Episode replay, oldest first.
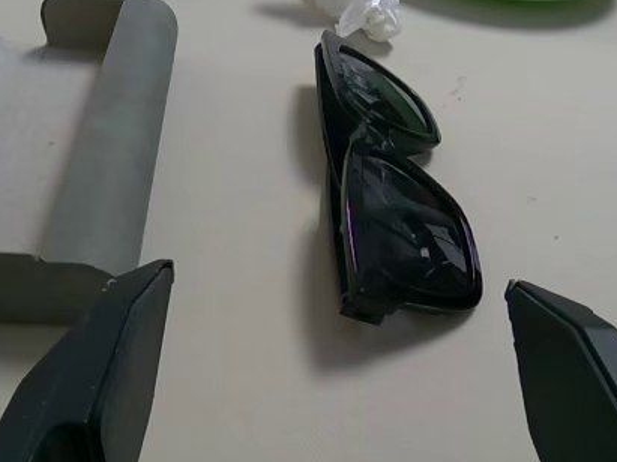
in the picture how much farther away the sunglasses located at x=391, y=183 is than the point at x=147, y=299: 8.8 centimeters.
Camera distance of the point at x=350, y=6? 29.6 centimeters.
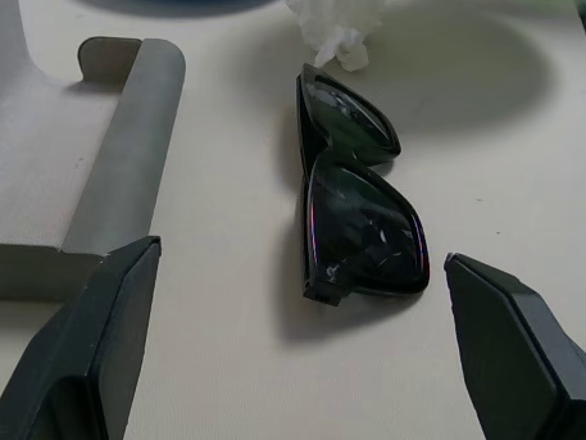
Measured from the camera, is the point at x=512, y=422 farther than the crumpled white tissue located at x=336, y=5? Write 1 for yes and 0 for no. 0
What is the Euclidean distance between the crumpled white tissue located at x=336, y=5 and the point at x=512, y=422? 27.3 centimeters.
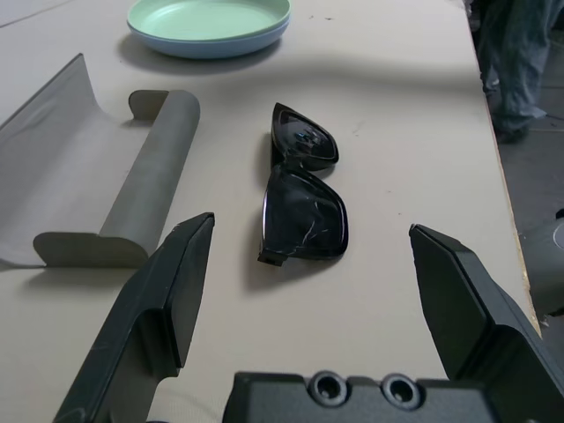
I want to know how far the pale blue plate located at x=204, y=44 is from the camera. 34.1 centimeters.
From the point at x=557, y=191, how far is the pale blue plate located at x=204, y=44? 142.0 centimeters.
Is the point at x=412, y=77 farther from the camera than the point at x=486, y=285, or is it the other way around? The point at x=412, y=77.
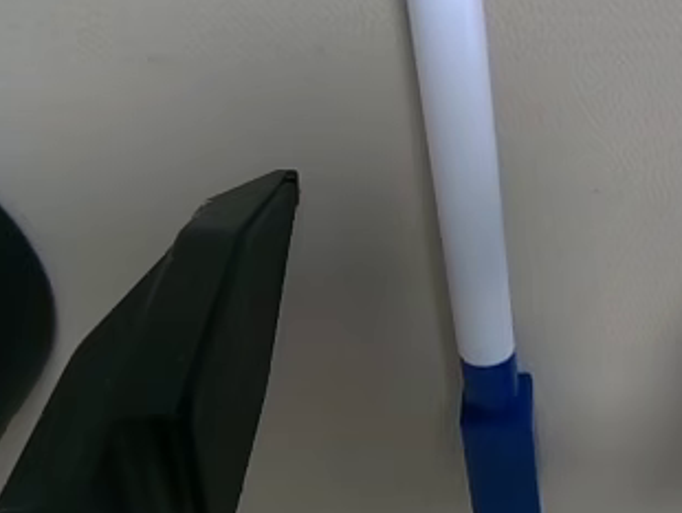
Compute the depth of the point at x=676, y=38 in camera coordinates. 11.0 centimeters.
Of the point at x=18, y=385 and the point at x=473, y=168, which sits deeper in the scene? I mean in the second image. The point at x=473, y=168.
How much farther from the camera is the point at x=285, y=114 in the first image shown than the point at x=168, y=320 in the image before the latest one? 17.0 centimeters.
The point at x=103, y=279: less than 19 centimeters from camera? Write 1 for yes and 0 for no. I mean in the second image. 1
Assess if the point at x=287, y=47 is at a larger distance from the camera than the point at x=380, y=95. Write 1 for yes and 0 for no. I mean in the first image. 1
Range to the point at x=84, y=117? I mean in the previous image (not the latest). 25.6 centimeters.
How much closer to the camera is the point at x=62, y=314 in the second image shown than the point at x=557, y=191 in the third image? 116.9 centimeters.
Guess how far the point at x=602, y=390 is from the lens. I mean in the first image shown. 8.7 centimeters.
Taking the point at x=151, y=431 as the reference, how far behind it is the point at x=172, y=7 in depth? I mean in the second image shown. 22.5 centimeters.
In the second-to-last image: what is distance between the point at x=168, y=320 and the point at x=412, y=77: 35.9 centimeters.
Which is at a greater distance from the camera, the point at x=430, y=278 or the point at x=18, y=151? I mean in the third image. The point at x=18, y=151.
